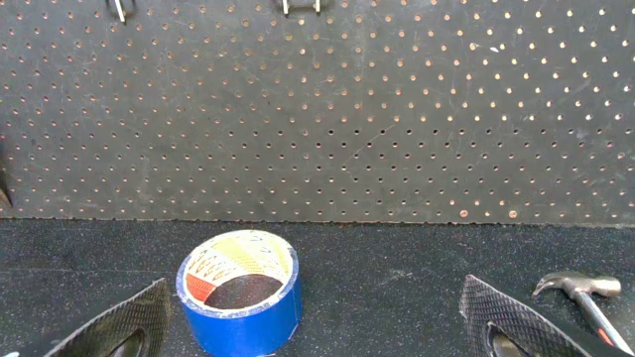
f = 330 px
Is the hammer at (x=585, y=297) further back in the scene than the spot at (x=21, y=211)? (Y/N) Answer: N
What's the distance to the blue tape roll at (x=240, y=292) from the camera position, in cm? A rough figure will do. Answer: I'd say 29 centimeters.
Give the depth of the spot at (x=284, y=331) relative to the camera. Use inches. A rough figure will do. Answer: That's 9 inches.
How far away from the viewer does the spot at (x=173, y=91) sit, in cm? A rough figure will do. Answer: About 33 centimeters from the camera.
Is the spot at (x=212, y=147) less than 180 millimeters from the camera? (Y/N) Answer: N
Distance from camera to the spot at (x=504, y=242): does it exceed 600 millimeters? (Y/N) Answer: N
